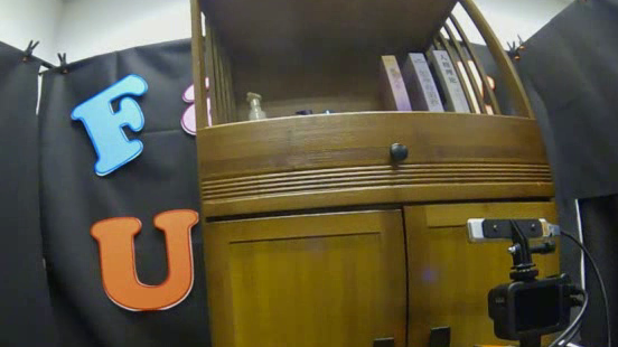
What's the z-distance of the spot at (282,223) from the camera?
About 44.1 cm.

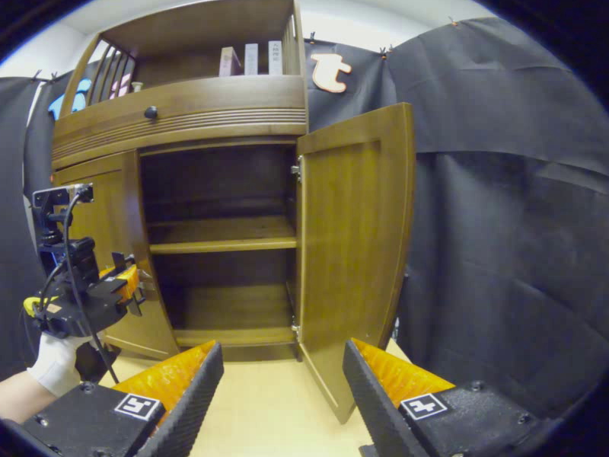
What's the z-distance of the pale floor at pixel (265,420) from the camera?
About 36.2 cm.

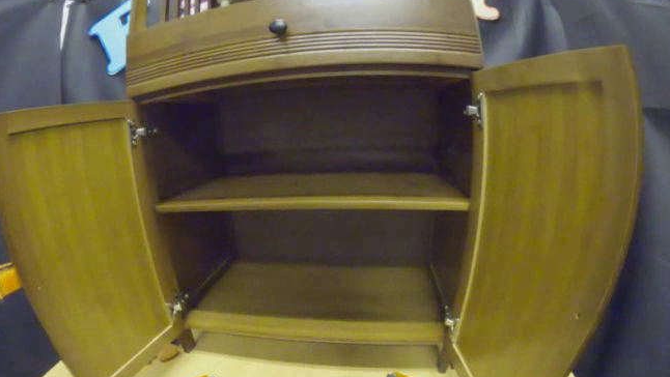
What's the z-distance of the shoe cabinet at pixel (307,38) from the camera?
About 43.5 cm.

